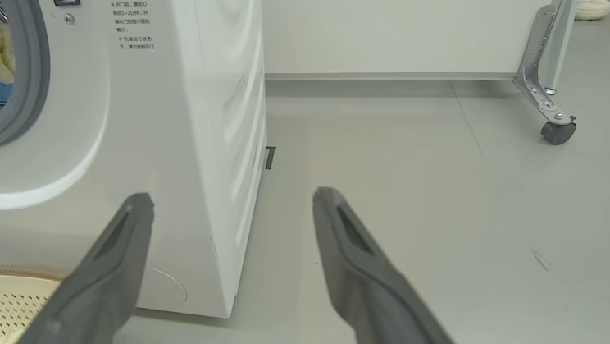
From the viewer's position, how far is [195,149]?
14.54 inches

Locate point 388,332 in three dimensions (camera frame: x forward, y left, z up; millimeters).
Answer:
(70, -13, -26)

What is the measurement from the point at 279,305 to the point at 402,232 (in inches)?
9.79

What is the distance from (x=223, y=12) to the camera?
16.90 inches

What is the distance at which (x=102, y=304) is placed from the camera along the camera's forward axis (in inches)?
2.82

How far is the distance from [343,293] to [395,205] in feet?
2.30

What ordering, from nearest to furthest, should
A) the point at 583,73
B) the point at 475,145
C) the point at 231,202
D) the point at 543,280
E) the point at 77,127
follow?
the point at 77,127 → the point at 231,202 → the point at 543,280 → the point at 475,145 → the point at 583,73

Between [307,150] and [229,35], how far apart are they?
1.487 feet

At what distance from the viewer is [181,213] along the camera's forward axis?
0.42 metres

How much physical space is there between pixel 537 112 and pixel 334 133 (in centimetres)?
46.5

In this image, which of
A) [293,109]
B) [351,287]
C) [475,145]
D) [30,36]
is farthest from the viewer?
[293,109]

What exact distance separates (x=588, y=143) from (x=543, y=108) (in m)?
0.11

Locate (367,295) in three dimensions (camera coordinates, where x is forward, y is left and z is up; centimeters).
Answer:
(7.7, -1.1, -2.2)

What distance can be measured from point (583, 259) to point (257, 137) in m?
0.55

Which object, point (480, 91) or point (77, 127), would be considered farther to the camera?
point (480, 91)

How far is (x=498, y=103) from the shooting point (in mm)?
1025

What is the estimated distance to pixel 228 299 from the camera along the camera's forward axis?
1.763 feet

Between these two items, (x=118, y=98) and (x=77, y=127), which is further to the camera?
(x=77, y=127)

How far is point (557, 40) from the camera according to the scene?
0.94m

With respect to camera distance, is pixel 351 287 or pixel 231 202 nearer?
pixel 351 287

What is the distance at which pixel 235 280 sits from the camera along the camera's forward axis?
0.59 m

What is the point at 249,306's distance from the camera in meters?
0.60

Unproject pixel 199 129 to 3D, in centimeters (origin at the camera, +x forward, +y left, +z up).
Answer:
(36.9, 9.9, 4.0)
